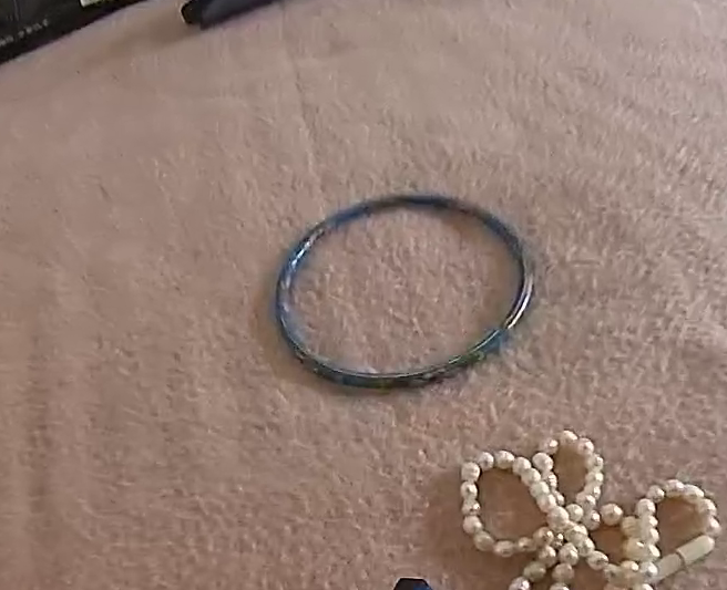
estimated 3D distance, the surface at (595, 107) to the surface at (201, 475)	18.7 cm
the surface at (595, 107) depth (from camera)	24.1 cm
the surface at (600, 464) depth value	13.8 cm
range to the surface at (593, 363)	16.1 cm
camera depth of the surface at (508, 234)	19.4 cm
